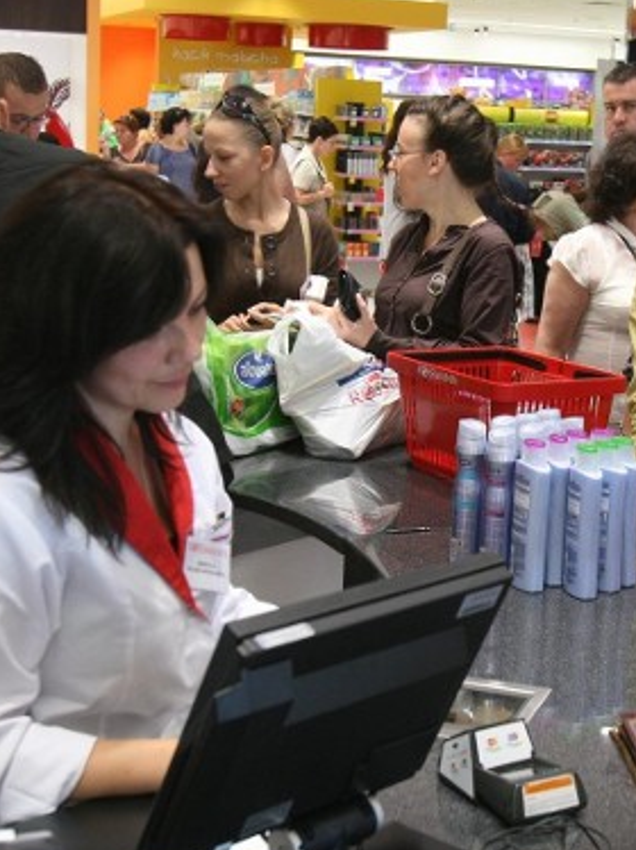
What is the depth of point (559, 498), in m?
2.81
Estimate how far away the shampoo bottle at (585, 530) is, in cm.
276.6
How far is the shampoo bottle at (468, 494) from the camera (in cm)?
292.4
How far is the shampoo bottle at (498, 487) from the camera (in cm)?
285.2
